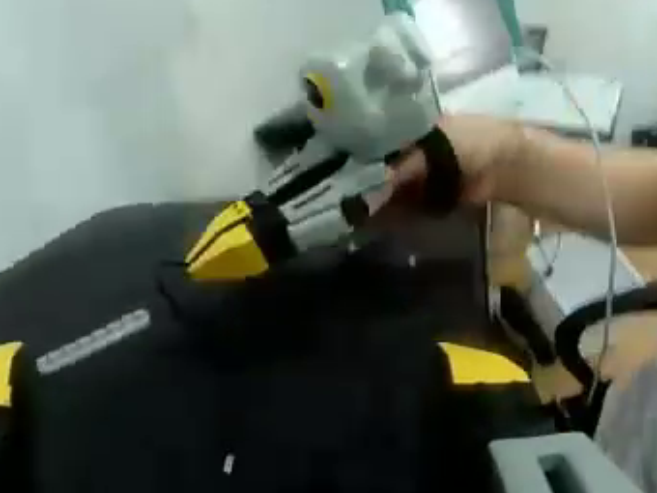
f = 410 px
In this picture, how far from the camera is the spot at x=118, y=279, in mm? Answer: 468mm
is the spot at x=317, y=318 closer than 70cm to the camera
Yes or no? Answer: Yes
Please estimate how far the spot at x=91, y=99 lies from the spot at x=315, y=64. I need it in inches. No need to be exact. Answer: 28in
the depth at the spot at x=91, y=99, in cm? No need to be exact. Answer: 70cm
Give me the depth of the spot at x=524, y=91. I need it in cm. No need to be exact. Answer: 58cm
